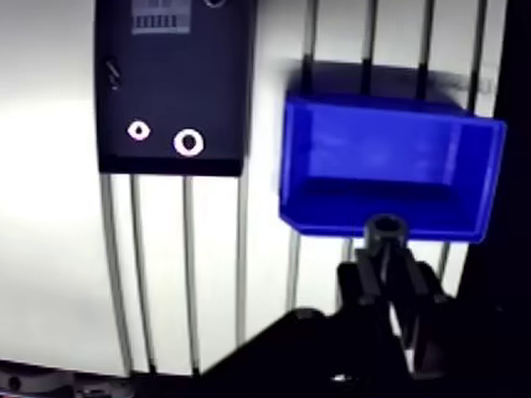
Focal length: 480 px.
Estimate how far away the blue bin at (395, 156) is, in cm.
38.8
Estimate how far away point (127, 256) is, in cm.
44.5
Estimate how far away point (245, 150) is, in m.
0.41
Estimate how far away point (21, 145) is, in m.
0.38
